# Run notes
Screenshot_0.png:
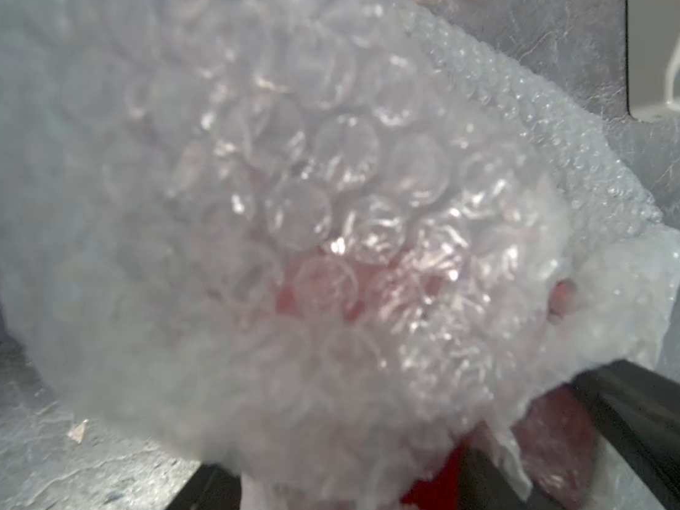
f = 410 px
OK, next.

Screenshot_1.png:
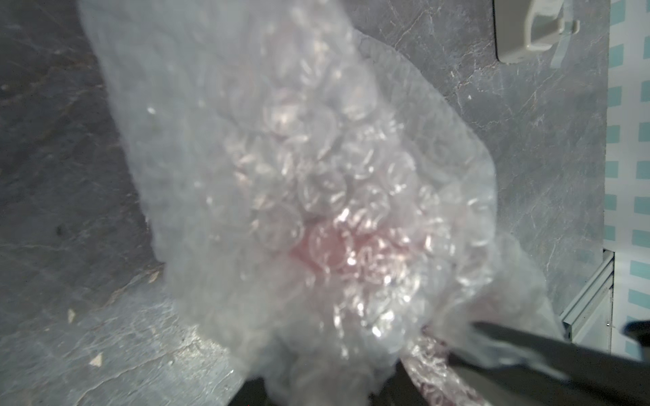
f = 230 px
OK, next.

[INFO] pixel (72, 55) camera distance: 93 millimeters
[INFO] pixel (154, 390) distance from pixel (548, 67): 458 millimeters
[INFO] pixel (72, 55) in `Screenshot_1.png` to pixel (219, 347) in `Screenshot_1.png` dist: 147 millimeters
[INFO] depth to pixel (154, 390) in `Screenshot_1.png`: 119 millimeters
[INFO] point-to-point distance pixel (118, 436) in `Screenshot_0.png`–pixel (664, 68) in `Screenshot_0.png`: 363 millimeters
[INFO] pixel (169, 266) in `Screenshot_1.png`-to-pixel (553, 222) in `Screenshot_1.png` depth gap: 202 millimeters
